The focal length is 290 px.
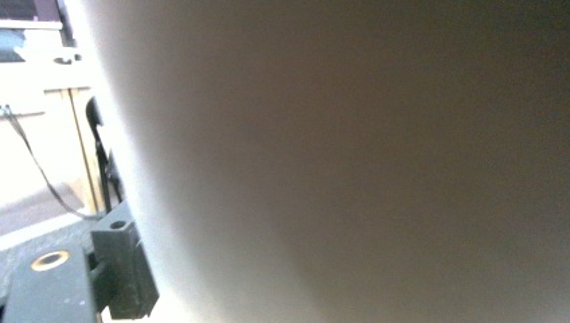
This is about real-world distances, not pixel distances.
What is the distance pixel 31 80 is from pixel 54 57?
306mm

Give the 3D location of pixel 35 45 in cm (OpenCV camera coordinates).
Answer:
(-119.6, -55.9, 138.8)

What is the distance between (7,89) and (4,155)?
0.276m

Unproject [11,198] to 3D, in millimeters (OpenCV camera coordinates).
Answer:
(-1185, 159, 1254)

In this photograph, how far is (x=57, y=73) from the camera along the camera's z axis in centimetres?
117.9

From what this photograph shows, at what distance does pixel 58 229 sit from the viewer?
4.499 ft

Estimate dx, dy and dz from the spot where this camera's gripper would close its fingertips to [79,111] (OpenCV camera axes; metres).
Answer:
(-0.918, -0.232, 1.167)

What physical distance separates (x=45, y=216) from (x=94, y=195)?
9.52 inches

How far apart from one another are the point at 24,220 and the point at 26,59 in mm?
744

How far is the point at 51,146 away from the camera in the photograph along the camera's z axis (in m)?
1.272

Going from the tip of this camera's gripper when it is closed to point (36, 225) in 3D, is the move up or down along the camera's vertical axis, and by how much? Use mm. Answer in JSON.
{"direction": "down", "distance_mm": 295}

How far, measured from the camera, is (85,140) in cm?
134.4

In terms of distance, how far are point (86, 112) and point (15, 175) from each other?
0.548m

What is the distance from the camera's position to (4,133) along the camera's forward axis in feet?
3.732

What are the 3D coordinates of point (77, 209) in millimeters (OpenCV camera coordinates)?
(-1078, 246, 1500)

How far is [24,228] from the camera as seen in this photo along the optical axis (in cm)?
134.8

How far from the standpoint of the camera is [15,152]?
1.189 meters

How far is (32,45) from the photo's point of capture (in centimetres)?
138.0

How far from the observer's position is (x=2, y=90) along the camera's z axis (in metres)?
1.071

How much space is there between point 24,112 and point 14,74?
0.464 ft
